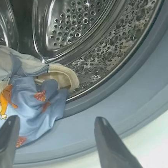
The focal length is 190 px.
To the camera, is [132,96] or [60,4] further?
[60,4]

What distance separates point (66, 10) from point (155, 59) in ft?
1.037

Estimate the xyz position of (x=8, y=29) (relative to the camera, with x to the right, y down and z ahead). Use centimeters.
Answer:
(-18.3, -13.2, 45.4)

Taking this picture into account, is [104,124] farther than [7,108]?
No

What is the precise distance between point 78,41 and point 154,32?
12.45 inches

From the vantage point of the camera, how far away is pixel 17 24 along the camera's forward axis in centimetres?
45.0

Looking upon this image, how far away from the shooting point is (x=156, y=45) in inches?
7.57

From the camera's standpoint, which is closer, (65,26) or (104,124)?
(104,124)

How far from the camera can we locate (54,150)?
0.692ft

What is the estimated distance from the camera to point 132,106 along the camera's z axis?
20.2cm

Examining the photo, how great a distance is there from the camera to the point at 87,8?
0.457 m

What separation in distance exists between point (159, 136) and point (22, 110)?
0.168m

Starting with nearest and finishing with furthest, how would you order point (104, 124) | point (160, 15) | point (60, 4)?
1. point (104, 124)
2. point (160, 15)
3. point (60, 4)

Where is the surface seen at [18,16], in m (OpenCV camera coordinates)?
(-0.153, -0.157, 0.439)

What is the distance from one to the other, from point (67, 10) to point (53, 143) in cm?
33.5

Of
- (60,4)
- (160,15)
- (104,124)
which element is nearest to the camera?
(104,124)

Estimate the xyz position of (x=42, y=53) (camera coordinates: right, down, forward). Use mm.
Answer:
(-110, -81, 503)

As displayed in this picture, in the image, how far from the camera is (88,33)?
487 millimetres

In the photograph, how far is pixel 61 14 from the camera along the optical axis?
45.1 centimetres

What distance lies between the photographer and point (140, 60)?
20.8 cm

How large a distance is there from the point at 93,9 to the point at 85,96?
0.924ft

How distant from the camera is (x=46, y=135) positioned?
222 mm
